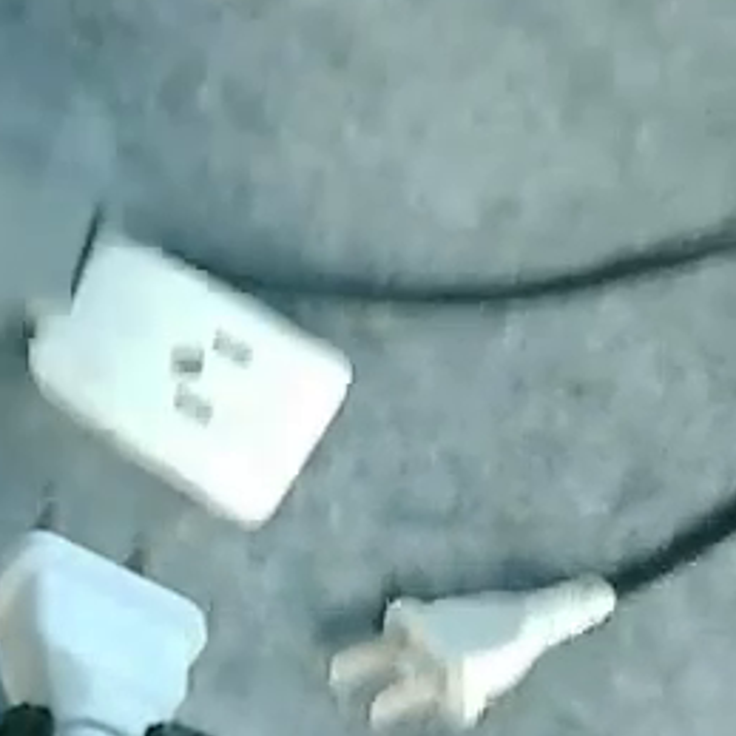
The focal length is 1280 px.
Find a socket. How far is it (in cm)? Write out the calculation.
Pixel: (191, 382)
Edge pixels: (128, 460), (234, 291)
Span in the image = √((234 − 128)² + (460 − 291)²) = 199 px
Real span ≈ 3.3 cm
Depth = focal length × real span / span in the image = 1280 × 3.3 / 199 = 21.2 cm
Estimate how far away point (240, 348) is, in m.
0.209
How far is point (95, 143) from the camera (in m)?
0.237
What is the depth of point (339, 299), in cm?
24.0
